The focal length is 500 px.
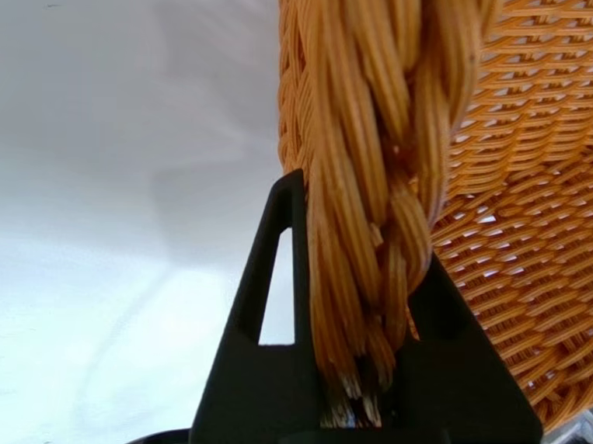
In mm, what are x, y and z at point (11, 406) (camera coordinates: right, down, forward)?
(-135, 87, 238)

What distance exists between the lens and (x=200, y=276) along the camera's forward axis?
9.41 inches

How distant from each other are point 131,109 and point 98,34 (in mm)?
27

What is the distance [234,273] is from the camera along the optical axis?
250 millimetres

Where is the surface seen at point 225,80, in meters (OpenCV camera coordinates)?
(-0.024, -0.049, 0.171)

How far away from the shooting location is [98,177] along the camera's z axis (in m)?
0.17

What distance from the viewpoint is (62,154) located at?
0.530ft

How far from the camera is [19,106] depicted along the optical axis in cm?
14.5

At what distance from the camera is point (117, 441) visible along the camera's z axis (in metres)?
0.31

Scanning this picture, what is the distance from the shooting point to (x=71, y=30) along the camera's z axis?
13.7 centimetres

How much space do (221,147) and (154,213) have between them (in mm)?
38

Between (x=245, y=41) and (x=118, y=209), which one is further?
(x=118, y=209)

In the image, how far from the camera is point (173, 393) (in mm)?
303

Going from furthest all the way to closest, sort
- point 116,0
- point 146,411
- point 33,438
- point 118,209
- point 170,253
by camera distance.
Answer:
1. point 146,411
2. point 33,438
3. point 170,253
4. point 118,209
5. point 116,0

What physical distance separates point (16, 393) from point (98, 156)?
0.14m

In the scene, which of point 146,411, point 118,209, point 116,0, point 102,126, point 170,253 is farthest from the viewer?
point 146,411

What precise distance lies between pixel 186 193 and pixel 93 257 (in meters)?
0.04

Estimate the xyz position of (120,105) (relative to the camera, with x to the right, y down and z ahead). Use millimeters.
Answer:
(-56, -38, 159)

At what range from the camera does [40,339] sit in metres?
0.22

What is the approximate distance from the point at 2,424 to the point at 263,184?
0.570 feet

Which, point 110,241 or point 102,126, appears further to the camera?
point 110,241

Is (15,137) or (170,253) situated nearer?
(15,137)
